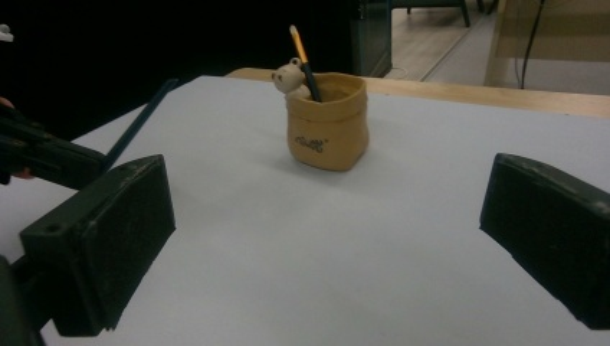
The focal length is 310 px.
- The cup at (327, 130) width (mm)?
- around 75 mm
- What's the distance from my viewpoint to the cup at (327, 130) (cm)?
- around 28.6 cm
